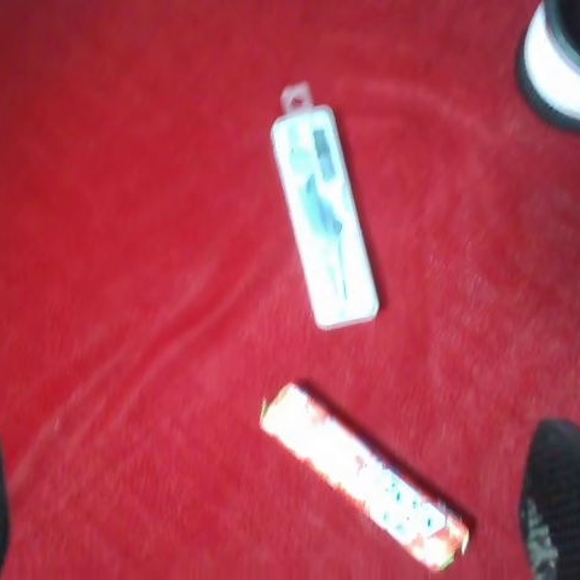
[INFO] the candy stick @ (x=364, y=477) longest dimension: 0.13 metres
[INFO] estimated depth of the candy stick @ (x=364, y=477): 0.41 metres
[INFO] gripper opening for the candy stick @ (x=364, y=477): 0.03 metres
